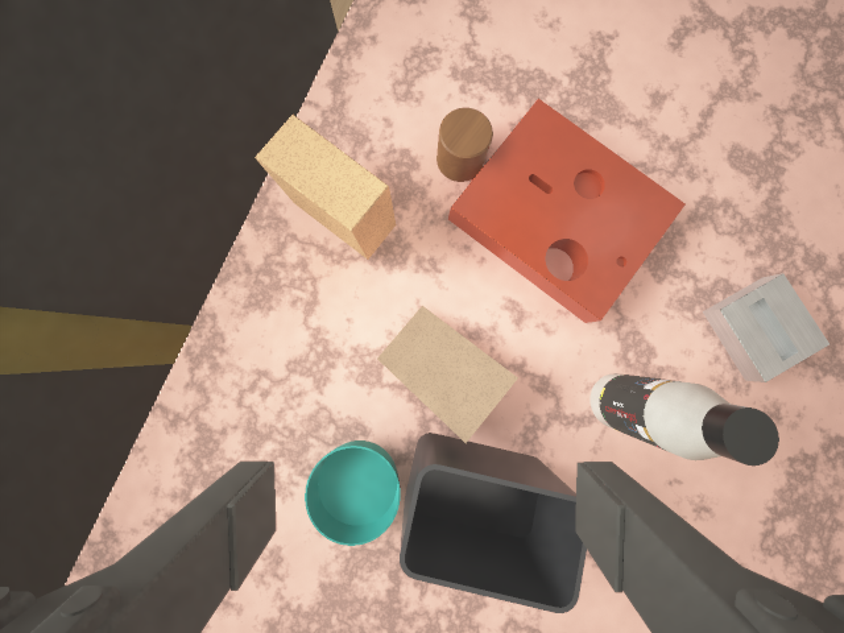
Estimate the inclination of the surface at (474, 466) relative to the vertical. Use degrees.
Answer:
About 0°.
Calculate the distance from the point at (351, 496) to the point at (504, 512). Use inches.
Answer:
About 5.1 in.
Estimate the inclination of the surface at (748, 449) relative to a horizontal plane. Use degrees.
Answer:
About 0°.
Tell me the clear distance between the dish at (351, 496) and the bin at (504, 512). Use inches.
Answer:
About 0.2 in.
